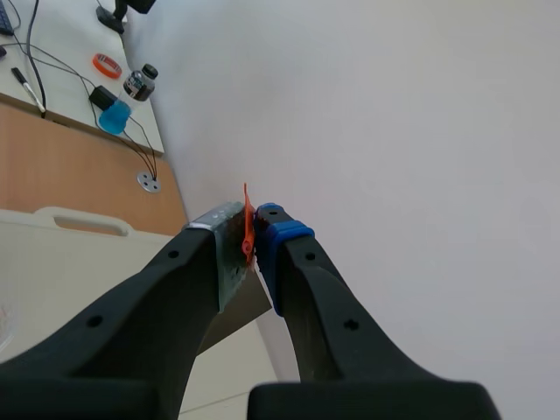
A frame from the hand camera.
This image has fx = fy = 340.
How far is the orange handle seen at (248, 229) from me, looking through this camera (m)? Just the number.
0.126
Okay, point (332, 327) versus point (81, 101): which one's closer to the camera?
point (332, 327)
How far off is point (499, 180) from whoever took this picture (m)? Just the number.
0.545
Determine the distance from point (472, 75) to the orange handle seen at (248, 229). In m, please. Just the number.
0.619
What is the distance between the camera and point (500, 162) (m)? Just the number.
0.547
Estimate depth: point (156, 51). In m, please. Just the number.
1.275
